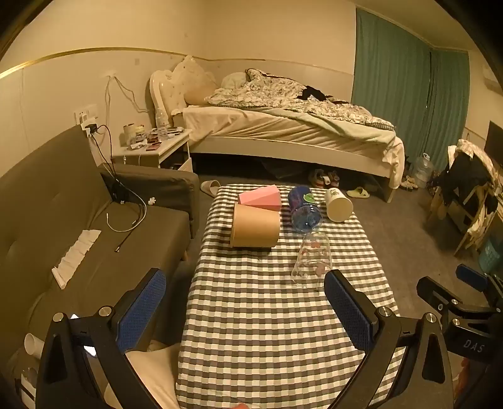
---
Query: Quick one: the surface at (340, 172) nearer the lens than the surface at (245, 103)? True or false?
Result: false
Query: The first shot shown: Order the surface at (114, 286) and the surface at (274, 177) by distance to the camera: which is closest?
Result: the surface at (114, 286)
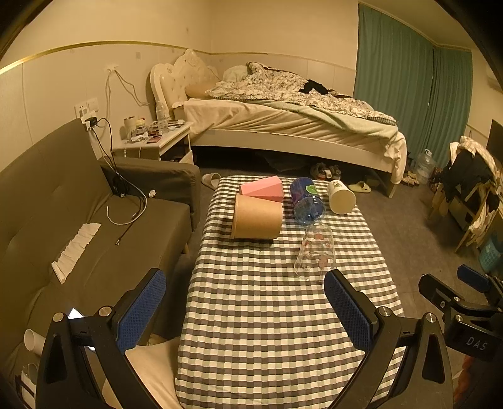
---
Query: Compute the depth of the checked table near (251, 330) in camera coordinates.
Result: 253 mm
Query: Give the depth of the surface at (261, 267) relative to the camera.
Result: 341 mm
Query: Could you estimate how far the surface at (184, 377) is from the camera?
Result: 188 mm
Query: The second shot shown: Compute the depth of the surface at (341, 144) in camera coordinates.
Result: 1259 mm
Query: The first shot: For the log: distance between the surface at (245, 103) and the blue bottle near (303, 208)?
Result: 1225 mm
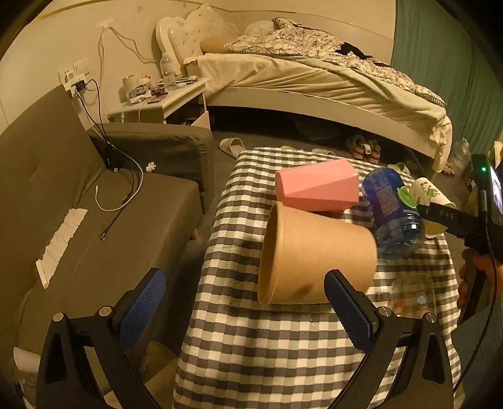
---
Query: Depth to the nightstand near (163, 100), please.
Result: 680 mm
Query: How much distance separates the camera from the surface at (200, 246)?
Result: 797 mm
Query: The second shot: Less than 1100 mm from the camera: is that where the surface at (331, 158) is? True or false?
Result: false
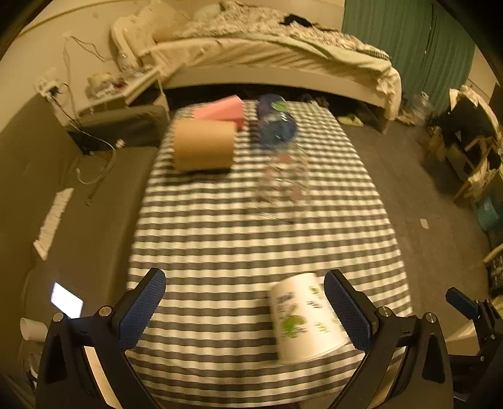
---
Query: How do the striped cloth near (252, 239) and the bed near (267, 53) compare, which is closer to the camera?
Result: the striped cloth
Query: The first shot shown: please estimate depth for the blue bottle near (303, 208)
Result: 406 mm
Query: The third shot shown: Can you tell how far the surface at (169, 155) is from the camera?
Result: 574 mm
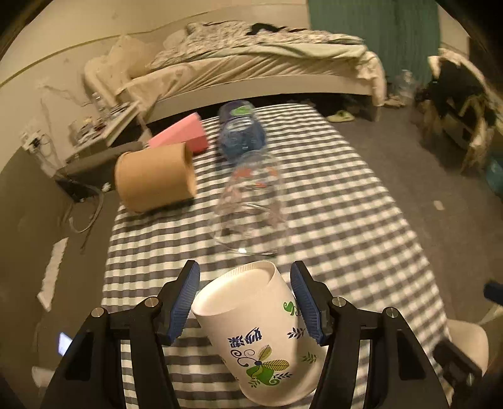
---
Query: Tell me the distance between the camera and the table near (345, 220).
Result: 198 mm
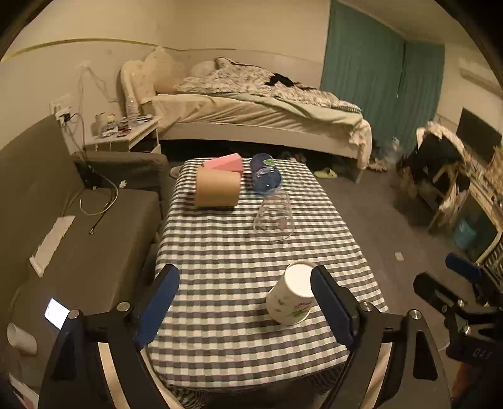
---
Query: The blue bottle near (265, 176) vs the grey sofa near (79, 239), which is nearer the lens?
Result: the blue bottle
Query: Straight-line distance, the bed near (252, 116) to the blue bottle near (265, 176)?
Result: 1090 mm
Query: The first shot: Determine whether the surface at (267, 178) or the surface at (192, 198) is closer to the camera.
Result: the surface at (192, 198)
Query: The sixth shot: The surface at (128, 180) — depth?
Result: 774 mm
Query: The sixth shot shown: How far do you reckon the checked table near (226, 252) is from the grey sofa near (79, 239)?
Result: 625 mm
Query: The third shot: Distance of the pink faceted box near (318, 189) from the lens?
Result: 203 mm
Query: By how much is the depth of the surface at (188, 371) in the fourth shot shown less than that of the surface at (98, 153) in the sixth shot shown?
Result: 576 mm
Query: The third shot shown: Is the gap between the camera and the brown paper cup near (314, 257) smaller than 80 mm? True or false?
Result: false
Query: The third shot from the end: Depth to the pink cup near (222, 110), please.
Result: 321 mm
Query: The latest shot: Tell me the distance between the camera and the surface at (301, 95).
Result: 1339 mm
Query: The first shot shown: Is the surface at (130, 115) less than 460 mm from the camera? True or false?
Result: false
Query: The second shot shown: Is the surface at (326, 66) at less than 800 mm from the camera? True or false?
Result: false
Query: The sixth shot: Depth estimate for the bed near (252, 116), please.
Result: 1318 mm
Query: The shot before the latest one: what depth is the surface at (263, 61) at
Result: 929 mm
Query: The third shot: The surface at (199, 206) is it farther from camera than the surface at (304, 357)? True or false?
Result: true
